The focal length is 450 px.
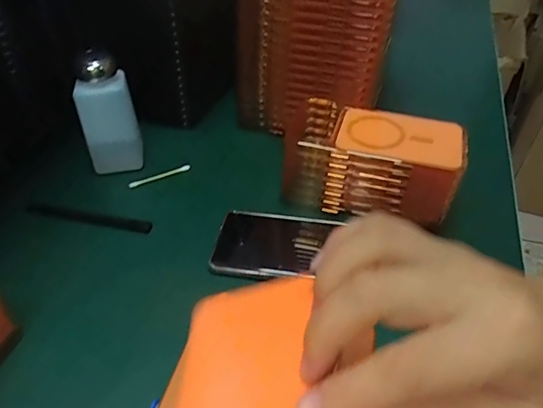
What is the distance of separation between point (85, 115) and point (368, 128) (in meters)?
0.287

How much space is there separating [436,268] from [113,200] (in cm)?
39.3

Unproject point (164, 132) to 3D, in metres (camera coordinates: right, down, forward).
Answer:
(-0.135, -0.090, 0.574)

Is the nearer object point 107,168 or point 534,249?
point 107,168

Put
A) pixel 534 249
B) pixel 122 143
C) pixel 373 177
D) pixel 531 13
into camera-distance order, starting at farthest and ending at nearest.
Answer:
pixel 531 13 > pixel 534 249 > pixel 122 143 > pixel 373 177

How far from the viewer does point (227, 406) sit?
0.197 m

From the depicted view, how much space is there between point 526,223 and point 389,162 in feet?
4.443

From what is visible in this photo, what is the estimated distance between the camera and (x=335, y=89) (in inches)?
20.24

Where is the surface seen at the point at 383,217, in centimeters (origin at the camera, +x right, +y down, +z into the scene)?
(5.0, 0.6, 20.2)

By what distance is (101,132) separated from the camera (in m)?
0.485

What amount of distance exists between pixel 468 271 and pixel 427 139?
26.8 centimetres

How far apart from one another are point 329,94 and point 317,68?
33 mm

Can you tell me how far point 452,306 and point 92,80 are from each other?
422 mm

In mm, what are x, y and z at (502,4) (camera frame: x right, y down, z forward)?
(936, -808, 1847)

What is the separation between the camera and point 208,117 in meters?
0.575

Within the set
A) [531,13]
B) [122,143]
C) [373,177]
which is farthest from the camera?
[531,13]

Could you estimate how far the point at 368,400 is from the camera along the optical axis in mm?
162

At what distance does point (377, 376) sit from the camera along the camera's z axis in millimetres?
163

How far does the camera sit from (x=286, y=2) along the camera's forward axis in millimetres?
460

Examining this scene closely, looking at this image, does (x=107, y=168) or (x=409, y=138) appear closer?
(x=409, y=138)

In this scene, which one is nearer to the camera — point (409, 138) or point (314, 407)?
point (314, 407)

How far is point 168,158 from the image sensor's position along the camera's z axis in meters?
0.544

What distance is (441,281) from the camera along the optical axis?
17.1 centimetres
